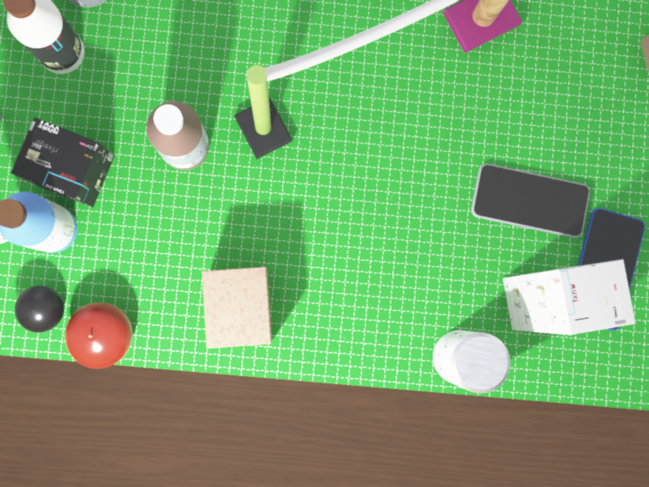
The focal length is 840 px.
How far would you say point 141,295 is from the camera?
1030mm

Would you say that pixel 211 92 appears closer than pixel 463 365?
No

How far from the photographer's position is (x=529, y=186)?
1055mm

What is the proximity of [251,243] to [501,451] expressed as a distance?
3.664 feet

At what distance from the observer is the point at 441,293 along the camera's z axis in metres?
1.05

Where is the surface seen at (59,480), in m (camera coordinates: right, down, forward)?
(-0.591, 0.529, 1.870)

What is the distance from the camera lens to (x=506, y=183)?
3.459 ft

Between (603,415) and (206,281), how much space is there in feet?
4.28

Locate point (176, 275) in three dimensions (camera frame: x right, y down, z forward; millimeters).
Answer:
(-183, 40, 1034)

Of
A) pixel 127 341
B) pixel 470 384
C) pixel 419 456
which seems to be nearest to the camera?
pixel 470 384

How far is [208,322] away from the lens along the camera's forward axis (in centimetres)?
94.8

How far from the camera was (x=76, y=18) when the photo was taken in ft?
3.46

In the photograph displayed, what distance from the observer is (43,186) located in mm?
957

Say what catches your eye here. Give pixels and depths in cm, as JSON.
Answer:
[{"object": "can", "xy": [472, 360], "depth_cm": 92.1}, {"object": "box", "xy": [62, 162], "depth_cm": 95.0}, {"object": "bottle", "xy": [45, 34], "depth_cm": 92.3}]

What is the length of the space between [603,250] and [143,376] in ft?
3.84

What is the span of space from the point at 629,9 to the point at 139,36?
63.1 cm

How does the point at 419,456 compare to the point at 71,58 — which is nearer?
the point at 71,58

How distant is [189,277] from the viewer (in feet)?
3.40
